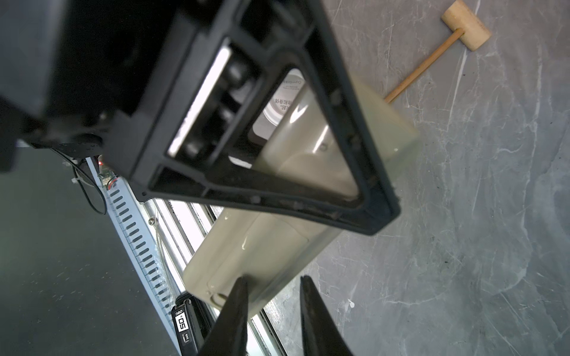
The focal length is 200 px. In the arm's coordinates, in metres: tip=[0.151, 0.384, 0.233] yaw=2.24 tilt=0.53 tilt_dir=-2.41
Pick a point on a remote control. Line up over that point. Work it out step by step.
Remote control: pixel (256, 256)
Where the gripper would land: (276, 286)
Error right in the image ≈ -0.009 m
Error up in the image ≈ 0.015 m
Image right, in the arm's axes = (cos(yaw), sin(yaw)) = (cos(2.24), sin(2.24)) = (-0.620, 0.784)
Image up, in the arm's axes = (-sin(yaw), cos(yaw)) = (-0.784, -0.620)
Move = error right * image right + error up * image up = -0.009 * (-0.620, 0.784) + 0.015 * (-0.784, -0.620) = (-0.006, -0.016) m
New position = tip + move = (0.151, 0.384) + (-0.006, -0.016) = (0.145, 0.368) m
Distance to move = sqrt((-0.006)^2 + (-0.016)^2) = 0.017 m
Lined up before the move (within 0.02 m)? 0.017 < 0.02, so yes
